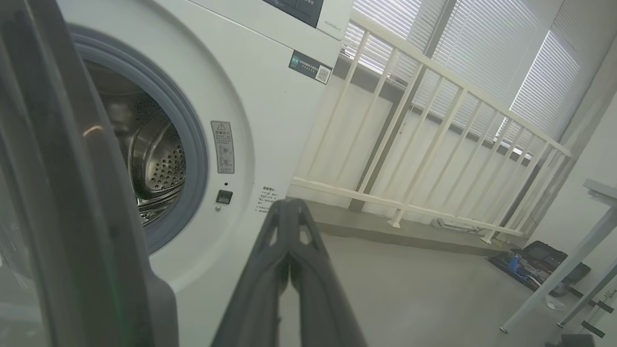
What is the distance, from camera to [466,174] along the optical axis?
5.227ft

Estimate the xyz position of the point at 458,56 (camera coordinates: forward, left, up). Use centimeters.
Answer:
(133.0, -70.4, 55.1)

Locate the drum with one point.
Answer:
[157, 168]

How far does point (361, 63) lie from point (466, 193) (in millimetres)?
1009

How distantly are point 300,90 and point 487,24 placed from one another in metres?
1.403

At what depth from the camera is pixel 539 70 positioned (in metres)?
1.552

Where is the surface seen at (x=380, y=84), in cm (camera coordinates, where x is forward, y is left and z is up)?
(118.9, -30.1, 37.2)

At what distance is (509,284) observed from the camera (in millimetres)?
1596

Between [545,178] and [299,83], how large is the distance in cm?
214.7

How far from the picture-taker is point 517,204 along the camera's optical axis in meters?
1.855

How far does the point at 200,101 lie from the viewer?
0.340 metres

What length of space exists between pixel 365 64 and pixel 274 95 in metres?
0.899

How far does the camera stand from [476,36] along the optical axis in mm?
1324

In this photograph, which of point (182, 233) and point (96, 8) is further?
point (182, 233)

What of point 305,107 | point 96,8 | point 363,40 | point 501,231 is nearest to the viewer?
point 96,8

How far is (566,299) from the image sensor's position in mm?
1659

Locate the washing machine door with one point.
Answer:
(40, 185)

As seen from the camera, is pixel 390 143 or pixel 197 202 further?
pixel 390 143

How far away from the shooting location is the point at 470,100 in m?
1.393
